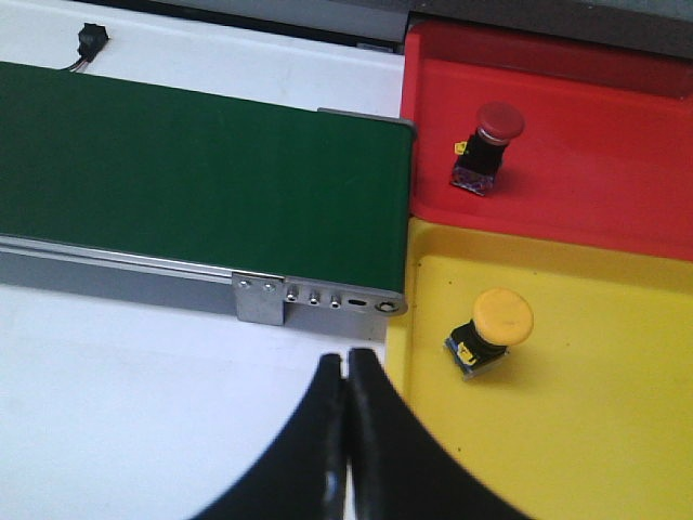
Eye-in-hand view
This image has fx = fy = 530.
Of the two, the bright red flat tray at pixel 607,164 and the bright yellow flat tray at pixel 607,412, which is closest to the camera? the bright yellow flat tray
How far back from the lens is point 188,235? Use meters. ~0.347 meters
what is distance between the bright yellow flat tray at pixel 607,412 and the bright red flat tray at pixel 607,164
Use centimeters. ~24.1 centimeters
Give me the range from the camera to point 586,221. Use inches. ~18.4 inches
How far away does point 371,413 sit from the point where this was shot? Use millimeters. ~87 millimeters
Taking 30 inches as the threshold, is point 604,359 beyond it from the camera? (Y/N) N
